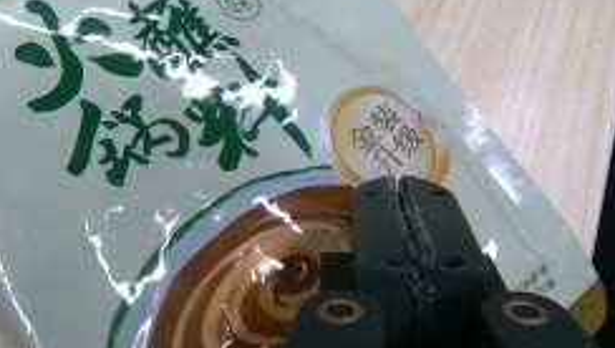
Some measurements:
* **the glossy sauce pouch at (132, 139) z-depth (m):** 0.112
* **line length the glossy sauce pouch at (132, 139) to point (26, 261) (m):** 0.030
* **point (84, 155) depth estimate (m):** 0.108
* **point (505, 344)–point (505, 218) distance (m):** 0.064
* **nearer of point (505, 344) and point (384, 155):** point (505, 344)
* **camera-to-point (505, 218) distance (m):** 0.121
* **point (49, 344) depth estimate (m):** 0.088
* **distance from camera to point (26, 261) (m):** 0.093
